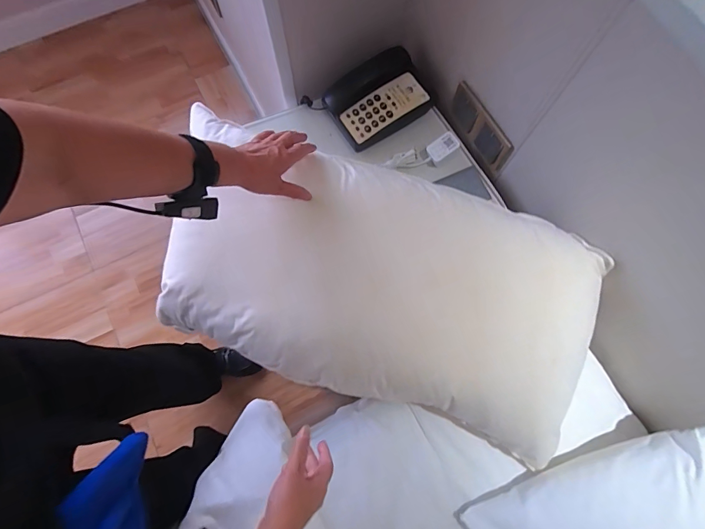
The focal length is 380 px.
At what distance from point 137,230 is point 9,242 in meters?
0.46

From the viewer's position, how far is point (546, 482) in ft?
2.03

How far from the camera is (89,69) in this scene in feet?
5.01

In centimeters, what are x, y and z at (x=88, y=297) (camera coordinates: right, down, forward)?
(-93.5, 11.8, 133.3)

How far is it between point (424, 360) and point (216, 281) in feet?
1.15

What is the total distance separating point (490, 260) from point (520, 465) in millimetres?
389

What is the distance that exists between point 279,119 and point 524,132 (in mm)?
513

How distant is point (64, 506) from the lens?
0.36 meters

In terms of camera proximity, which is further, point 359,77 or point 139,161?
point 359,77

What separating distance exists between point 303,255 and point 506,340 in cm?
33.3

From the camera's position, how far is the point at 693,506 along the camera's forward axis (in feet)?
1.66

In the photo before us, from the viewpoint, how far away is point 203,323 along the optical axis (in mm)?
647

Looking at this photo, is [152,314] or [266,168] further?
[152,314]

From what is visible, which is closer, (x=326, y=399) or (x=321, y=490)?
(x=321, y=490)

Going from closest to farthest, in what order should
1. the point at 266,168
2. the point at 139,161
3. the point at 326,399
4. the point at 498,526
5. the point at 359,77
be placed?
the point at 139,161, the point at 266,168, the point at 498,526, the point at 359,77, the point at 326,399

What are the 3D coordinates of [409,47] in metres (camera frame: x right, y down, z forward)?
(0.135, -0.509, 0.883)

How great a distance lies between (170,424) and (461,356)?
1.07 metres

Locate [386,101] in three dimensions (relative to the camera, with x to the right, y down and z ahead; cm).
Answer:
(7.3, -34.3, 79.3)

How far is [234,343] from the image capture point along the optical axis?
0.65 m

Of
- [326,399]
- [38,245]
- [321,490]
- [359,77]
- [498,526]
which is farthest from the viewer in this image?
[38,245]

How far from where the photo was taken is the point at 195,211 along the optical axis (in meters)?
0.48

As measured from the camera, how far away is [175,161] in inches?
16.26

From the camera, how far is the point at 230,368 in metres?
1.20
